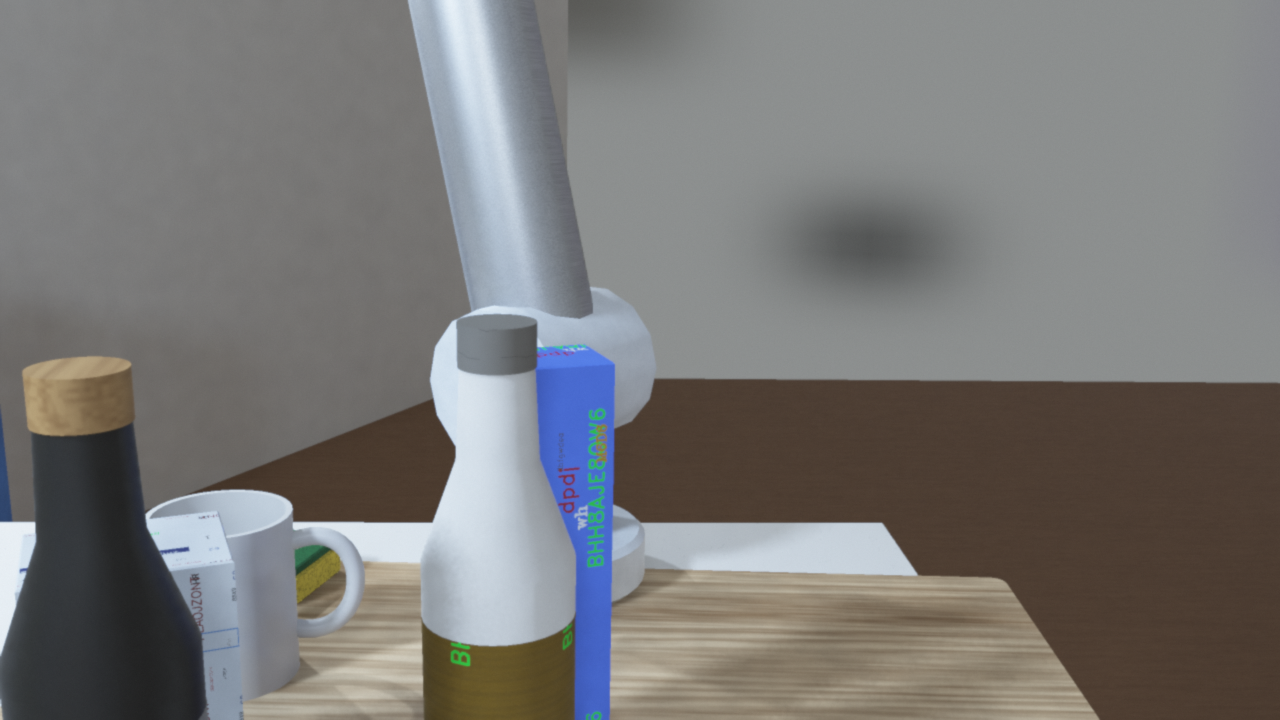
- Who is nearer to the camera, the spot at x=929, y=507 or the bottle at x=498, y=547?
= bottle at x=498, y=547
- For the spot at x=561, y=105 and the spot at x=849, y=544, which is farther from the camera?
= spot at x=561, y=105
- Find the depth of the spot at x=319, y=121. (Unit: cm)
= 405
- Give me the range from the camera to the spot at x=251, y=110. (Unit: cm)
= 376
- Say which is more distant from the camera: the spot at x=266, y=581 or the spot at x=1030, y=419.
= spot at x=1030, y=419
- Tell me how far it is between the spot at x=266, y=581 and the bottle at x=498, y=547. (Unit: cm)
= 23
